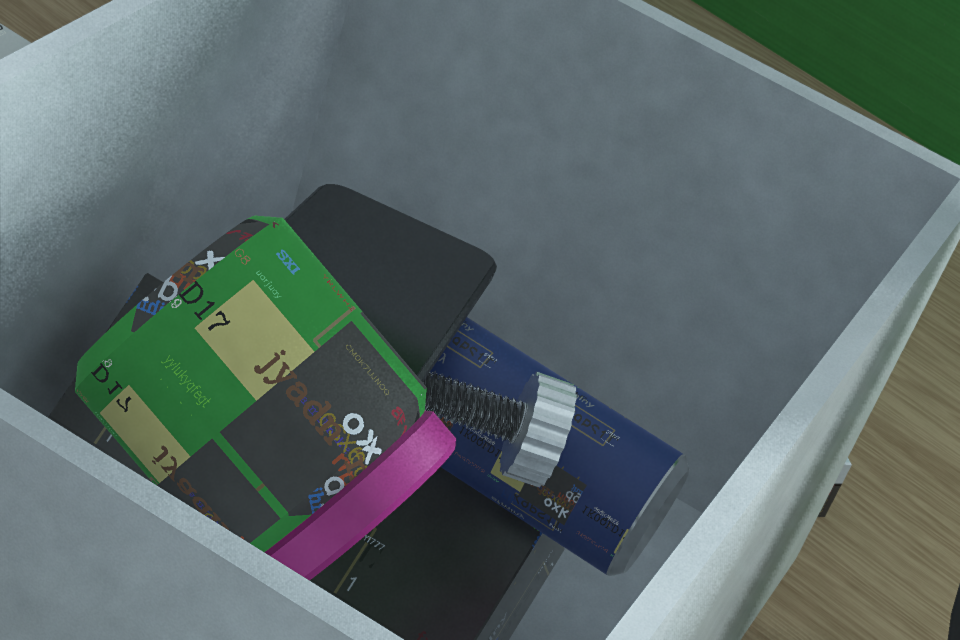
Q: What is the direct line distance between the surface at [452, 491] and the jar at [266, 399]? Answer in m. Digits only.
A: 0.212
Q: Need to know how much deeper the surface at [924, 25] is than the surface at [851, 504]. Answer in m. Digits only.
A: 0.272
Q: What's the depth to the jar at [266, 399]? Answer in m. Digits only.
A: 0.618
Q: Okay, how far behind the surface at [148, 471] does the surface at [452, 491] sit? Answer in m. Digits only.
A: 0.176
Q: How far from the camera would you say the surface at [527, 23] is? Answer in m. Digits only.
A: 0.923
